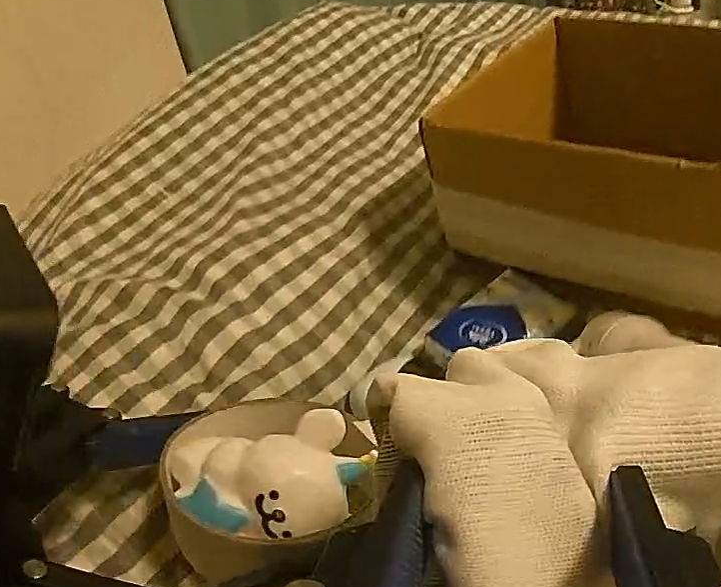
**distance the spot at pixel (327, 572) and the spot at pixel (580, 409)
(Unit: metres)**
It comes to 0.063 metres.

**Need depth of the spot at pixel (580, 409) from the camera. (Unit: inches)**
Maybe 4.6 inches.

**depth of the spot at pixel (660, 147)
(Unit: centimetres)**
Depth: 41.9 centimetres.

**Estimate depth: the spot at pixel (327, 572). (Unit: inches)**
Roughly 3.3 inches from the viewpoint.

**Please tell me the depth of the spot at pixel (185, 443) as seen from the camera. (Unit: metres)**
That's 0.216 metres.

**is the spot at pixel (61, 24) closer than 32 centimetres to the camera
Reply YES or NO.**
NO.

